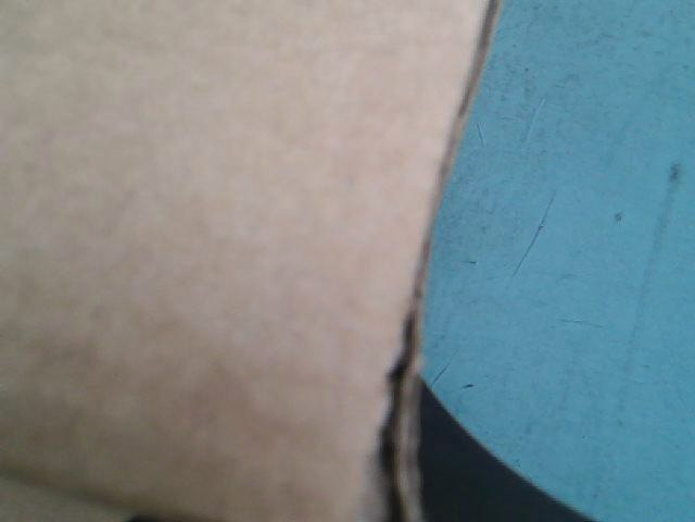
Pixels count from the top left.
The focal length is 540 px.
The distance between the lens and pixel (673, 300) is 24.7 cm.
From the look of it, pixel (530, 319) is 24.5 cm from the camera.
The teal-green cover located at (576, 218) lies at a distance from pixel (657, 327) of about 6.0 cm.
Pixel (634, 422) and pixel (621, 294) are 5.6 cm apart.
The distance between the camera and the teal-green cover located at (576, 218) comes out to 25.7 cm.
The camera is separated from pixel (501, 95) by 27.2 cm.
